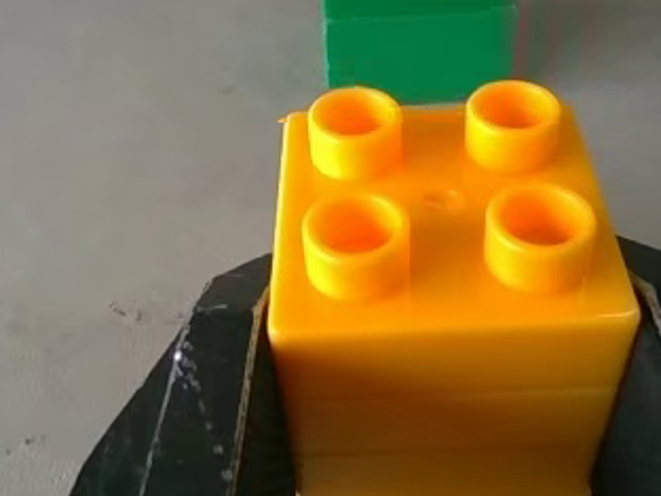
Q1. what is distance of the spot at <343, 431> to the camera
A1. 0.083 m.

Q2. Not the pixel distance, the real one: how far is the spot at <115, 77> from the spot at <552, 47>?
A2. 0.081 m.

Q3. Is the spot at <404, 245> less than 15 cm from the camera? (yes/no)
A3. Yes.

